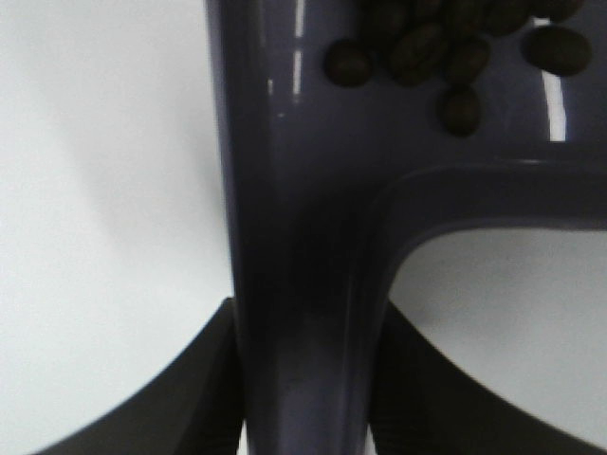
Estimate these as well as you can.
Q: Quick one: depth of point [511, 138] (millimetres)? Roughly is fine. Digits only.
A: 108
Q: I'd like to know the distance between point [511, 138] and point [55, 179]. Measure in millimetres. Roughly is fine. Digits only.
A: 128
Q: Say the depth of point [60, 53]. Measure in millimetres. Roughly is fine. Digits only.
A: 124
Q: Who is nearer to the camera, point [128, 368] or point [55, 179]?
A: point [55, 179]
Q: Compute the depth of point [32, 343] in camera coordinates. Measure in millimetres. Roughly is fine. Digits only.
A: 183
